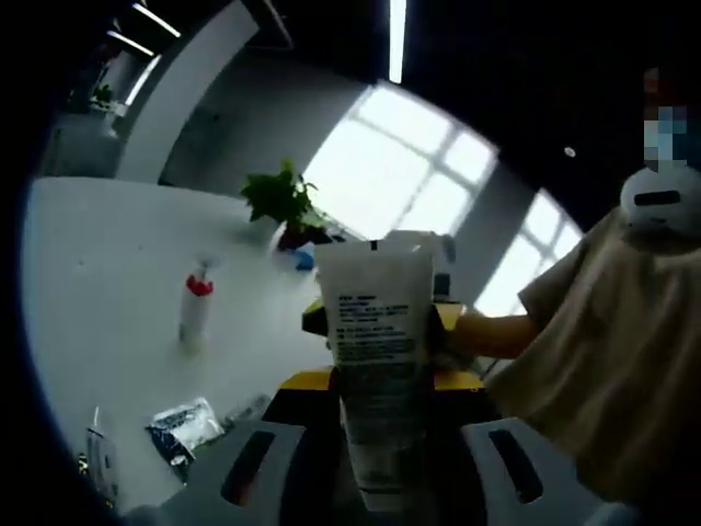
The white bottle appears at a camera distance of 263 mm.
